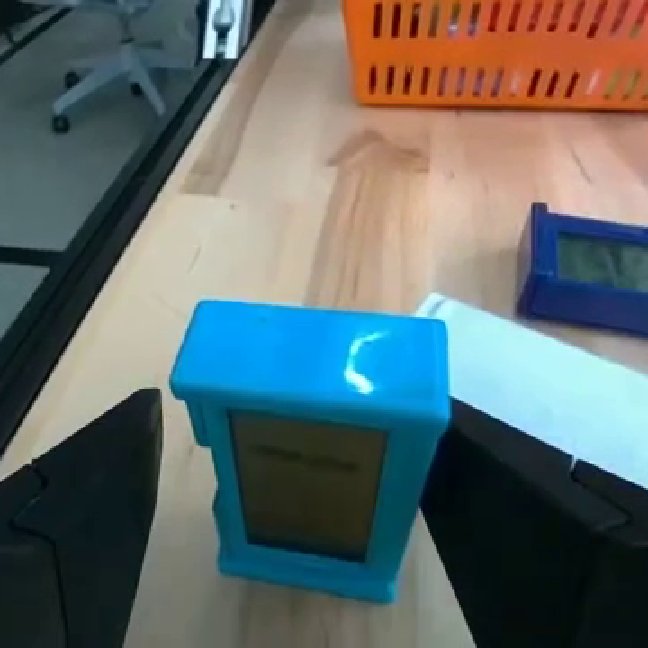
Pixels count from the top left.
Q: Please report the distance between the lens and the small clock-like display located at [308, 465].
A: 8.3 cm
